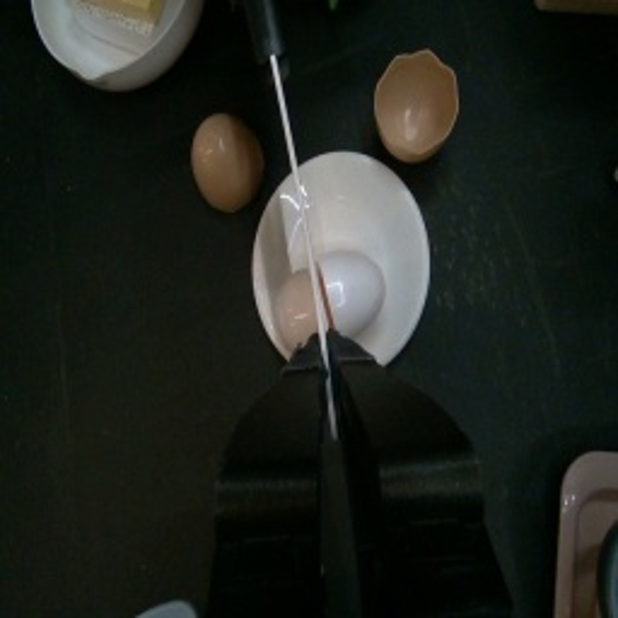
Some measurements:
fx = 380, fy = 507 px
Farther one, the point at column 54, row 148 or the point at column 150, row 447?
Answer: The point at column 54, row 148.
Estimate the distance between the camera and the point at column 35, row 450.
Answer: Its depth is about 24.2 cm.
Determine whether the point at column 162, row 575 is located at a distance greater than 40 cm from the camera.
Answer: No
